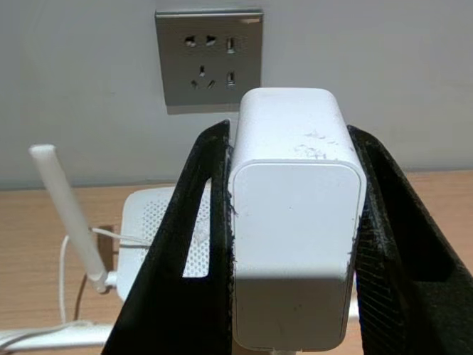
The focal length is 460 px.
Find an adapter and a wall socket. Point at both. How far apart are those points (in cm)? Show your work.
Adapter: at (295, 232), depth ≈ 9.2 cm
Wall socket: at (209, 58), depth ≈ 37.4 cm
Gap in the image plane ≈ 10.5 cm
Depth gap = 37.4 - 9.2 = 28.2 cm
Total distance = √(gap in the image plane² + depth gap²) = √(10.5² + 28.2²) = 30.1 cm
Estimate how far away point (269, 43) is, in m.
0.377
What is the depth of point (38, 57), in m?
0.361
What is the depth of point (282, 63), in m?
0.389
